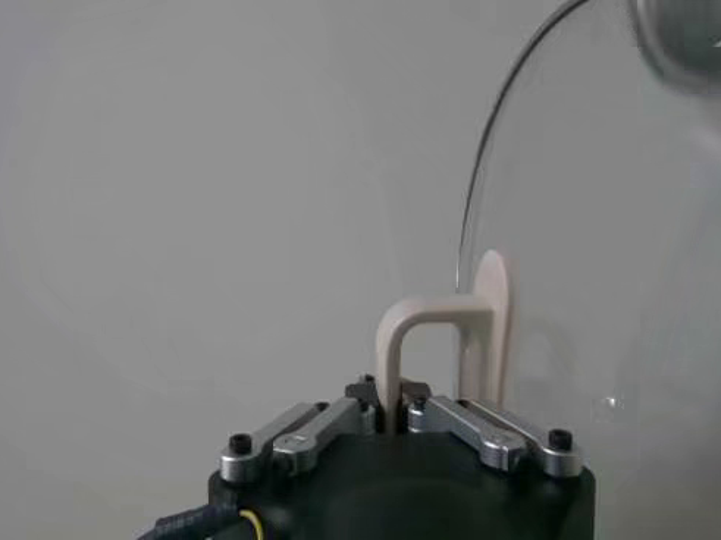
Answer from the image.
The z-distance from the camera to the point at (285, 383) is 27.9 inches.
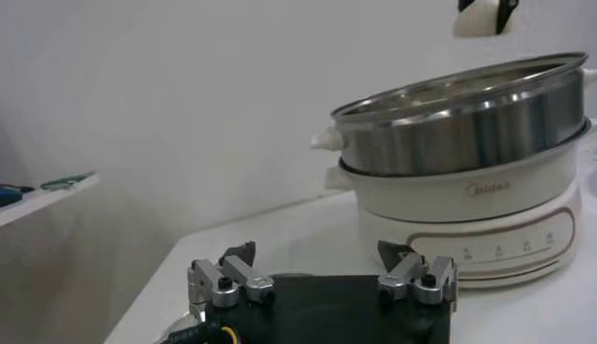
The z-distance from the camera to the point at (535, 131) is 10.9 inches.
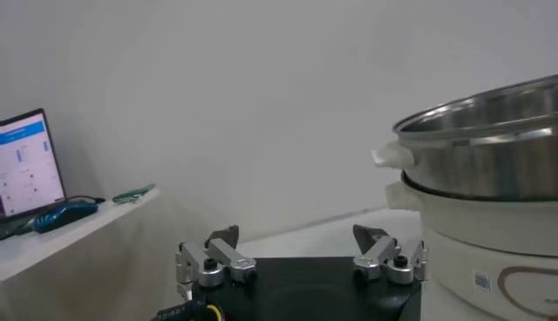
The z-distance from the camera to the point at (420, 55) is 24.3 inches.
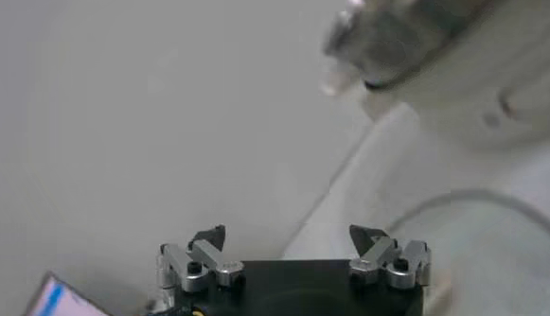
The z-distance from the camera to the point at (477, 163) is 14.7 inches.
